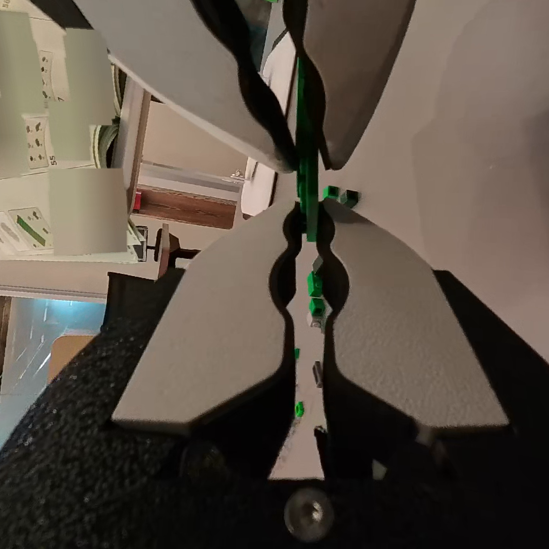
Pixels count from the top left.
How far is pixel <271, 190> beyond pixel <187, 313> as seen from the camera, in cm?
Around 36.3 cm

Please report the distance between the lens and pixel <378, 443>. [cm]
Around 7.2 cm

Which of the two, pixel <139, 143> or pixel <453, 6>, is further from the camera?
Pixel <139, 143>

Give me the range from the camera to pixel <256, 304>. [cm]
Around 8.8 cm

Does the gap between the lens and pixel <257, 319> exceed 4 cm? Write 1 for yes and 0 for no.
1

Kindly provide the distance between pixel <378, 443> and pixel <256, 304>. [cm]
Around 3.5 cm

